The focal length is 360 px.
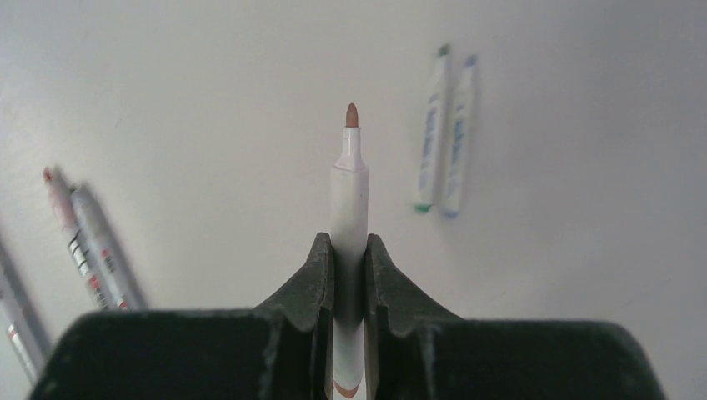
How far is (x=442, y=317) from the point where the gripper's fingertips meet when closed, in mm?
79

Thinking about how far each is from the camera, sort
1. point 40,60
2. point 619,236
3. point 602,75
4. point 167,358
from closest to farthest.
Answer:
point 167,358, point 40,60, point 602,75, point 619,236

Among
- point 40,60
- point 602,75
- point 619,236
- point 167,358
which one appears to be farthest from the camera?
point 619,236

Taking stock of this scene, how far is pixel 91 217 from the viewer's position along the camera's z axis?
0.21 m

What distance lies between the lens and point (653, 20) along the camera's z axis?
265mm

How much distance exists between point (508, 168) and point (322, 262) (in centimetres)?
21.0

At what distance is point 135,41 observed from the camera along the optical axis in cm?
19.8

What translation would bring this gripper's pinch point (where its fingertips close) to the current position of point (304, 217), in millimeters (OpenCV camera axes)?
(-34, -5, 97)

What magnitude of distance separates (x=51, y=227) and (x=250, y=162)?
0.12 meters

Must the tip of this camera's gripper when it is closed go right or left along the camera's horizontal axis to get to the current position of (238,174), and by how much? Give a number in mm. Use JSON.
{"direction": "left", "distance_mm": 73}

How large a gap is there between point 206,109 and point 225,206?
0.201 ft

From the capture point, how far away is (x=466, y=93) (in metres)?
0.25

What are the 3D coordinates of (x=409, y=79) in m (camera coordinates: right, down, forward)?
(0.035, -0.080, 0.237)

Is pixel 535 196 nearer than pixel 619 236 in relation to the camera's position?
Yes

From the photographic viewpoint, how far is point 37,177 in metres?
0.20

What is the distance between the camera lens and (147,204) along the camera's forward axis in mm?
222

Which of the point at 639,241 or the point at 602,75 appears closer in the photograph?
the point at 602,75

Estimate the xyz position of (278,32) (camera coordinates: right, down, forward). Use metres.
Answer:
(-0.047, -0.099, 0.213)

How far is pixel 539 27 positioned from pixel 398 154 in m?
0.13

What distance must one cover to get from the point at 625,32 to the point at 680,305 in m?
0.28

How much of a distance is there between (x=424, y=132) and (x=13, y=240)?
26.3cm

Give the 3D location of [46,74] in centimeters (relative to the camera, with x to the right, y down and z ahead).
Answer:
(-16.8, -6.8, 19.3)

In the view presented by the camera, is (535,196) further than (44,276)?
Yes

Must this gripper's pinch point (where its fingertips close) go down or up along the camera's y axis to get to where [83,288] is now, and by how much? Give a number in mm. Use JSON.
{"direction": "down", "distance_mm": 40}

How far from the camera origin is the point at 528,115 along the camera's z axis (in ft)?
0.86

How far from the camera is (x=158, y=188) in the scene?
0.22 metres

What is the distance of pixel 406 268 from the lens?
275mm
